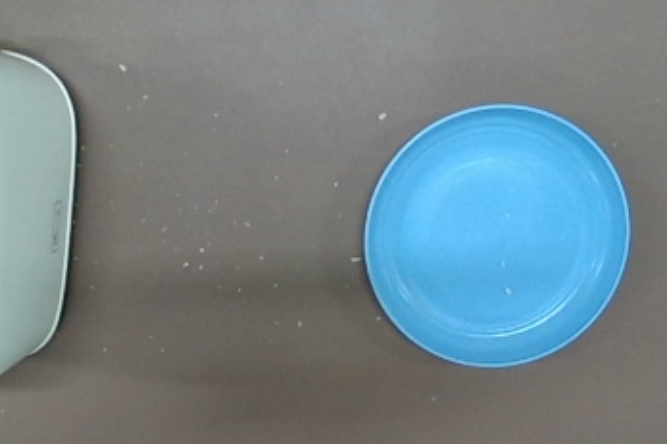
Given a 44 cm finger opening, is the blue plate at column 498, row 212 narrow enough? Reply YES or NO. YES
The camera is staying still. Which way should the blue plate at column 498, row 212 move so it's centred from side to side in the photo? Left
